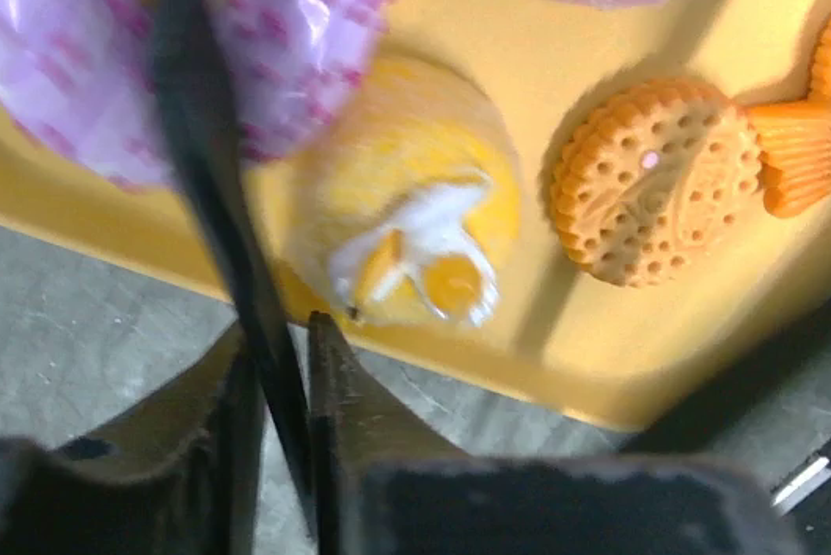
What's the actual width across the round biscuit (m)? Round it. The breadth of the round biscuit is about 0.05 m.
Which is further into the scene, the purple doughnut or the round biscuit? Of the purple doughnut and the round biscuit, the more distant from the viewpoint is the round biscuit.
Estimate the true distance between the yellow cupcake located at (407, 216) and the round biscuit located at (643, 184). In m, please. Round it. The Euclidean distance from the yellow cupcake to the round biscuit measures 0.06 m.
